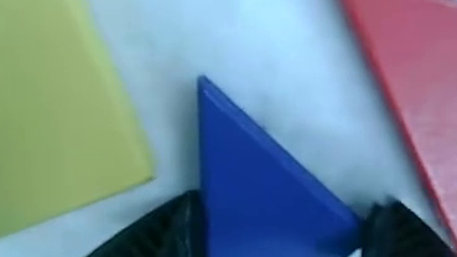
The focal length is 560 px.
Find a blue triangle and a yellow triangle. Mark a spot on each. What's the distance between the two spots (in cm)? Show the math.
Blue triangle: at (279, 231), depth ≈ 11.3 cm
Yellow triangle: at (20, 132), depth ≈ 11.0 cm
Difference in the image plane ≈ 5.5 cm
Depth difference = 11.3 - 11.0 = 0.3 cm
Total distance = √(difference in the image plane² + depth difference²) = √(5.5² + 0.3²) = 5.5 cm
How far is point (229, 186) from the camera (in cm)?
11.0
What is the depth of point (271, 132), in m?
0.112
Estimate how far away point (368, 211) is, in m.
0.117
